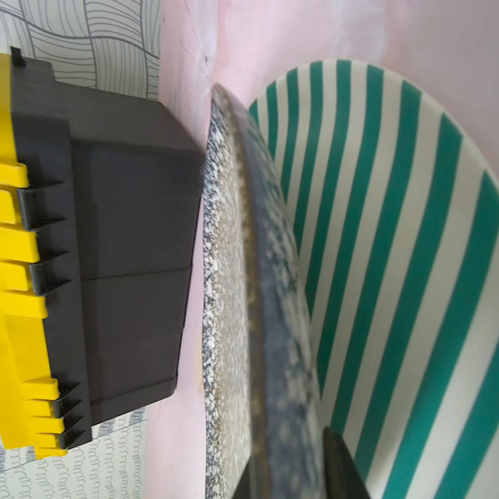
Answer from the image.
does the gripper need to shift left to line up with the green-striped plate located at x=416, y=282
nope

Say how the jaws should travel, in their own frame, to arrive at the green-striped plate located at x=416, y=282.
right 4.9 cm, then up 2.1 cm, then forward 5.7 cm

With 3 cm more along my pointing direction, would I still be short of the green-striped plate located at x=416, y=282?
yep

